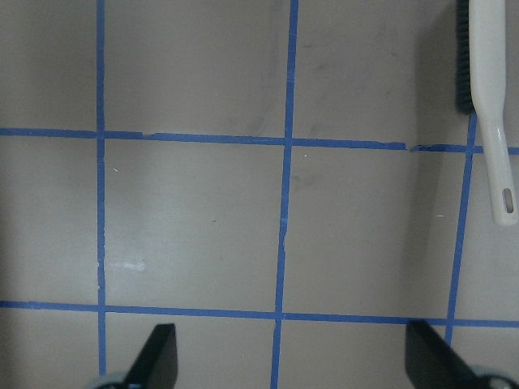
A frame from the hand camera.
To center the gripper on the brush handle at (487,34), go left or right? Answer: My answer: right.
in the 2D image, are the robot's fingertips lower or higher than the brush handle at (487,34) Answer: The robot's fingertips are lower in the 2D image.
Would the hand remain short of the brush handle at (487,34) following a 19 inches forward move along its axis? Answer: No.
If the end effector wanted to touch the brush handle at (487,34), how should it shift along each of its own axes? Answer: Move 9.5 inches right, 8.4 inches up and 11.0 inches forward.
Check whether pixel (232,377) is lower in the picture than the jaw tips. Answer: Yes.
